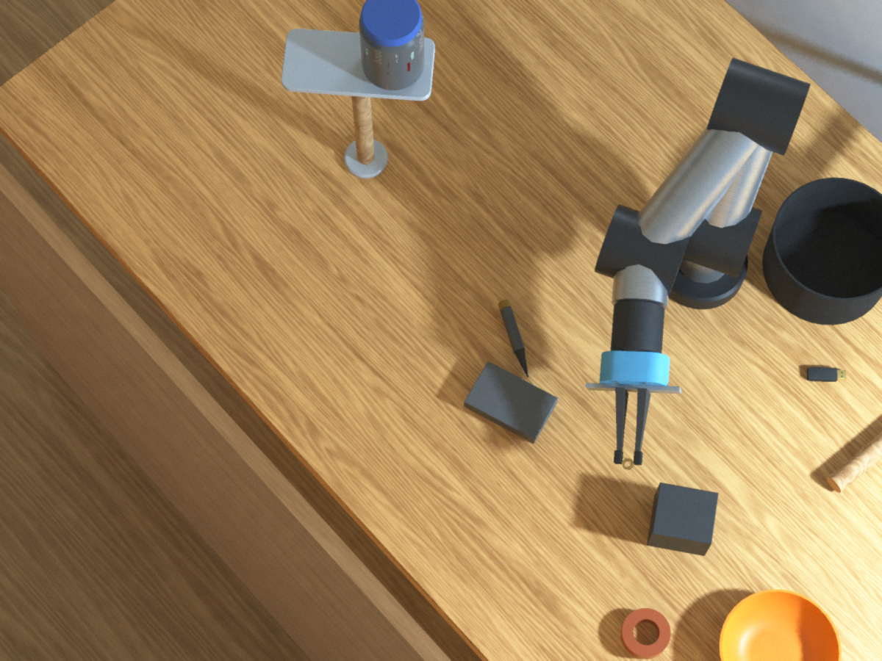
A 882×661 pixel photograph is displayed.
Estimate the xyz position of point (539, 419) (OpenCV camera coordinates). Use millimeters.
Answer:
(125, 113, 2301)

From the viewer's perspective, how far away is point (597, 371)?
2346 millimetres

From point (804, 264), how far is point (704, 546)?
0.423 metres

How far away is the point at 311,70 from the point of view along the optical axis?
219.6 centimetres

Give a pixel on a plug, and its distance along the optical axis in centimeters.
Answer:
[825, 374], 233.5 centimeters

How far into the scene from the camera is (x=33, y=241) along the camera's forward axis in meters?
2.125

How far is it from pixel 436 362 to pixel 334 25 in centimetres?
51.5

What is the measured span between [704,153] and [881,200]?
0.987 ft

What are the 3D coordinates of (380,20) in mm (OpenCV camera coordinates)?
(-69, -354, 2085)

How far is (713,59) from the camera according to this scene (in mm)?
2505

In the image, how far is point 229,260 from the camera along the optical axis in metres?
2.399

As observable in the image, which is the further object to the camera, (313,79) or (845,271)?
(845,271)

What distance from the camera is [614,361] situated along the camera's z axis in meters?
2.217

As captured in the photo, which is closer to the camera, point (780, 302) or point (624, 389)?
point (624, 389)

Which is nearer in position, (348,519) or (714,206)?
(714,206)

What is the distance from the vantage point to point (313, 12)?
252.9 centimetres

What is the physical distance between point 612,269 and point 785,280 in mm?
234

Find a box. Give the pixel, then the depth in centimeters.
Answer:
[511, 402], 230.9 centimeters

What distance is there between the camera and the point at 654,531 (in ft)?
7.243
